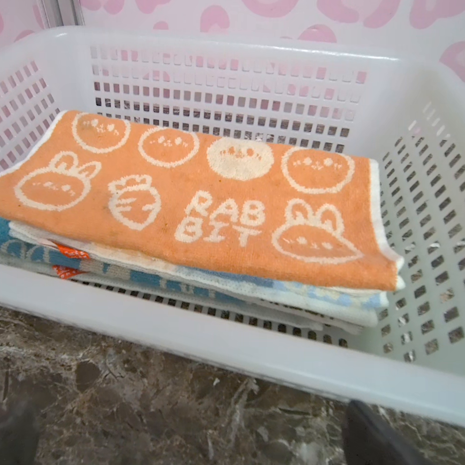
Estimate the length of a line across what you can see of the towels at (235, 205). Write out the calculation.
True span ≈ 25.1 cm
Endpoints: (12, 169), (381, 229)
Span in pixels = sqrt((381 - 12)^2 + (229 - 169)^2) = 374 px
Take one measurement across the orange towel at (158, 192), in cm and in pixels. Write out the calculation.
True span ≈ 25.4 cm
Endpoints: (10, 168), (382, 229)
Span in pixels = sqrt((382 - 10)^2 + (229 - 168)^2) = 377 px
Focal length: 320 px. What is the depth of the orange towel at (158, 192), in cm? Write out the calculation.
Distance from the camera = focal length * true span / span in pixels = 320 * 25.4 / 377 = 21.6 cm
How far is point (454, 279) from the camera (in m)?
0.152
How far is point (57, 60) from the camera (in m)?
0.301
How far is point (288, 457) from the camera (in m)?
0.169
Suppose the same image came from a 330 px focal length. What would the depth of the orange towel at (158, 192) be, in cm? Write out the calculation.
Distance from the camera = focal length * true span / span in pixels = 330 * 25.4 / 377 = 22.2 cm
